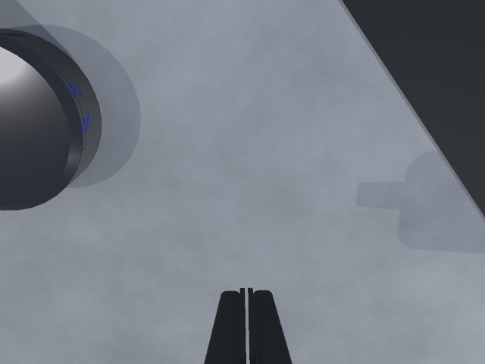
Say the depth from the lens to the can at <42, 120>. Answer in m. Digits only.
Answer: 0.176
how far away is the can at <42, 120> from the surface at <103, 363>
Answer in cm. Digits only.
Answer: 18.2
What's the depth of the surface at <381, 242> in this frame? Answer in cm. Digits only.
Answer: 23.8
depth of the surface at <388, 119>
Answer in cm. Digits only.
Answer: 21.1
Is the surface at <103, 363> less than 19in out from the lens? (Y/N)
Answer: Y.
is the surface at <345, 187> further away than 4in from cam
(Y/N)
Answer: Y.
